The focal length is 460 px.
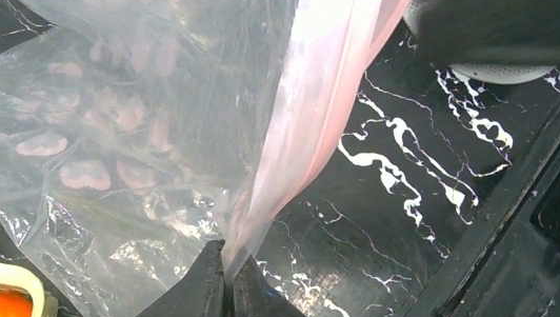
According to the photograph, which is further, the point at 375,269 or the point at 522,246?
the point at 522,246

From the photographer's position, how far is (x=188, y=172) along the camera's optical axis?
1.163 ft

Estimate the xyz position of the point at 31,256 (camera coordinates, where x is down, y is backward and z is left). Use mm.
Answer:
(69, -304, 178)

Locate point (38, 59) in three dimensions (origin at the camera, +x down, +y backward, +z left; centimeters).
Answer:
(-7.9, -35.3, 19.3)

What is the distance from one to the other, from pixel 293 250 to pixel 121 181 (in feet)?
0.47

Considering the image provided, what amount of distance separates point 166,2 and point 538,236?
38.1cm

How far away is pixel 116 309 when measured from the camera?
307 millimetres

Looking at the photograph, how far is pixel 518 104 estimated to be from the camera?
1.500 ft

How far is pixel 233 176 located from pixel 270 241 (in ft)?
0.19

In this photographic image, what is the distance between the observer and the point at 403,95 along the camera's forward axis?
42.9 centimetres

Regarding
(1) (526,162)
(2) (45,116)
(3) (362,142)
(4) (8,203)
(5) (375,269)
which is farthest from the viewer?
(1) (526,162)

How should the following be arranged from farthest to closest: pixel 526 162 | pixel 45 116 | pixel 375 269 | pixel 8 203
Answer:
pixel 526 162 → pixel 375 269 → pixel 45 116 → pixel 8 203

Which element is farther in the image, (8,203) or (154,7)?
(154,7)

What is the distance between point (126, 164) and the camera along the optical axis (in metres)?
0.34

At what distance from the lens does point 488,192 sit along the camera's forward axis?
419mm

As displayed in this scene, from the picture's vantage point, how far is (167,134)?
0.36 metres

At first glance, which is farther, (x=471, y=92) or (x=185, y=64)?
(x=471, y=92)

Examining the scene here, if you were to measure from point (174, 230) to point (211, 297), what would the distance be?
0.25m

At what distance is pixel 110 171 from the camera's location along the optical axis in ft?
1.10

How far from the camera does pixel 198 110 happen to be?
0.37 metres

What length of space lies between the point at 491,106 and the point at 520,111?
0.03 metres

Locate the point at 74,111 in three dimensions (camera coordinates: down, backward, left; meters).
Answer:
(-0.037, -0.346, 0.161)

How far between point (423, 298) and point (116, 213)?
0.25m
